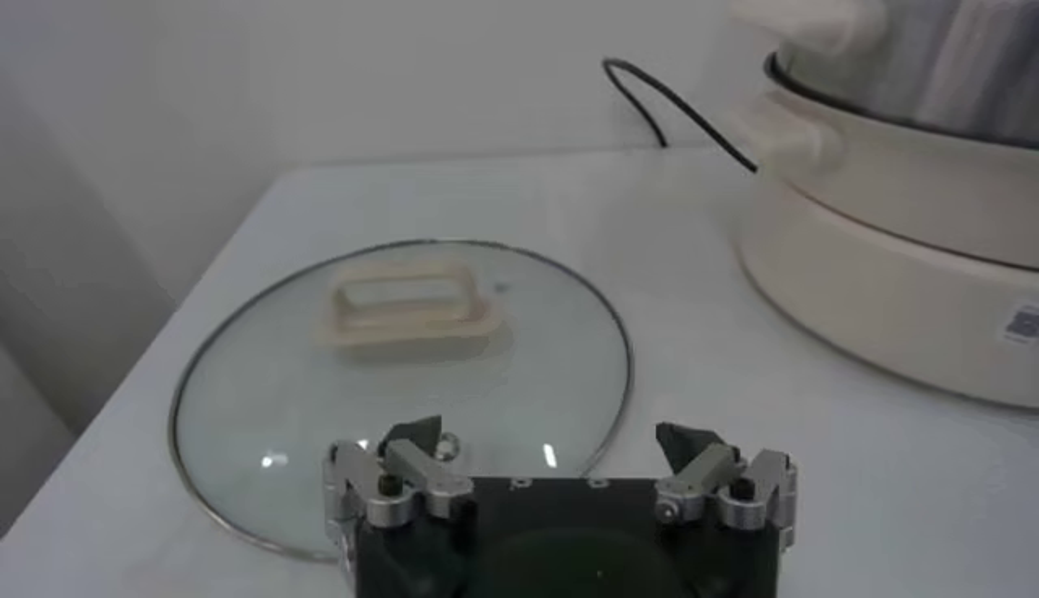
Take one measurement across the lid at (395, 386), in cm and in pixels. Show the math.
Actual size ≈ 27.6 cm
Opposite edges: (173, 461), (615, 314)
Apparent size = √((615 - 173)² + (461 - 314)²) = 466 px
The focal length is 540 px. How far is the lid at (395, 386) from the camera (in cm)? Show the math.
Distance = focal length · actual size / apparent size = 540 · 27.6 / 466 = 32.0 cm
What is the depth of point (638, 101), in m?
0.601
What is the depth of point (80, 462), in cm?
28.3
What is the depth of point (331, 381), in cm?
32.4
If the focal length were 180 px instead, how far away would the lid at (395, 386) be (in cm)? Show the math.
Distance = focal length · actual size / apparent size = 180 · 27.6 / 466 = 10.7 cm
